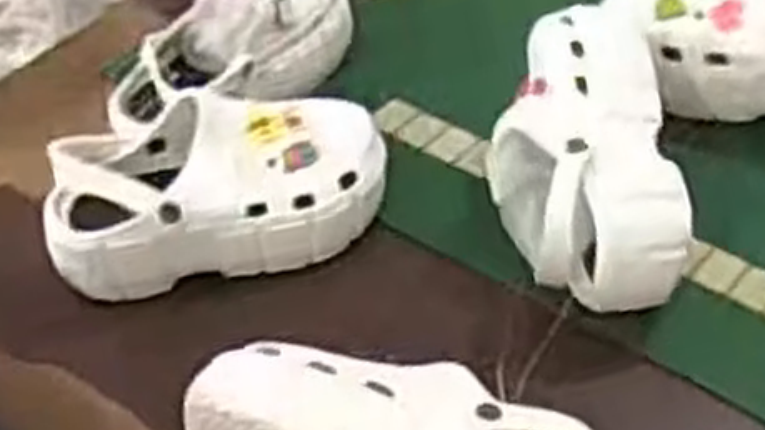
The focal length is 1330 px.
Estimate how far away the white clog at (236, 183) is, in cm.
98.1
